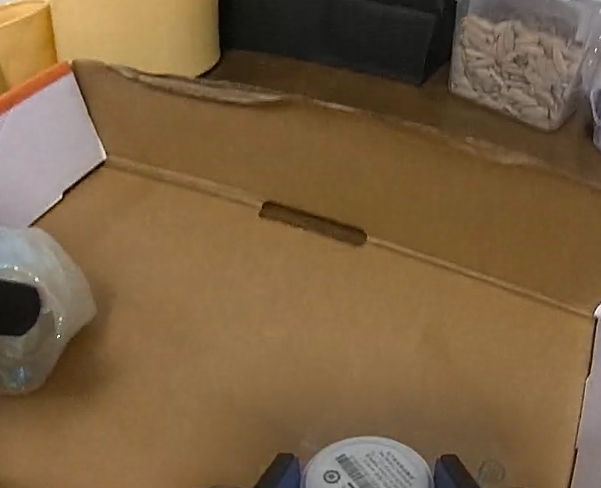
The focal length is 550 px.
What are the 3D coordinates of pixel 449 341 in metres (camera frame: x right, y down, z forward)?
(0.062, 0.040, 0.223)

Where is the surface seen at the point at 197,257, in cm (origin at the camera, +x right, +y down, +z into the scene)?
(-4.9, 0.6, 26.2)

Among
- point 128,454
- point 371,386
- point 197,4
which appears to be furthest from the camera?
point 197,4

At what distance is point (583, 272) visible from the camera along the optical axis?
22.3 cm

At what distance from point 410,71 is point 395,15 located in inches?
1.91

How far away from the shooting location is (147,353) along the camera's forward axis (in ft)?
0.715

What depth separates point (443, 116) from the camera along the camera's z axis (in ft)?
1.278

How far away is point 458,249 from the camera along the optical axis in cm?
24.9

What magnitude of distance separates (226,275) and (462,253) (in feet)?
0.358

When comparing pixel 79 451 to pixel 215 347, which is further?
pixel 215 347

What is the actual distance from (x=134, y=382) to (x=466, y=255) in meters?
0.157

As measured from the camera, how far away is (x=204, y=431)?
0.624 ft

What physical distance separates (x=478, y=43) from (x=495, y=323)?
24.2cm

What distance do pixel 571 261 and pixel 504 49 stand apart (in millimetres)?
210

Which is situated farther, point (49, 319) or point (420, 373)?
point (420, 373)

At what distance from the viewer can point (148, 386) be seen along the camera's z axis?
205mm

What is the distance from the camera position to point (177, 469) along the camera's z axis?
17.9cm

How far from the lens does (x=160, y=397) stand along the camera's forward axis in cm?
20.2

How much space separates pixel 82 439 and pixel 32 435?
0.87 inches

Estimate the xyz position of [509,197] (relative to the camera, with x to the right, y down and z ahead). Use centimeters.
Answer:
(8.7, -2.1, 22.1)

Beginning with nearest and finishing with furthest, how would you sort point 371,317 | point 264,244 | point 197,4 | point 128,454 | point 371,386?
point 128,454
point 371,386
point 371,317
point 264,244
point 197,4

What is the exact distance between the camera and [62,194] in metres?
0.304

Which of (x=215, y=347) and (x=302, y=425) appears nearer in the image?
(x=302, y=425)
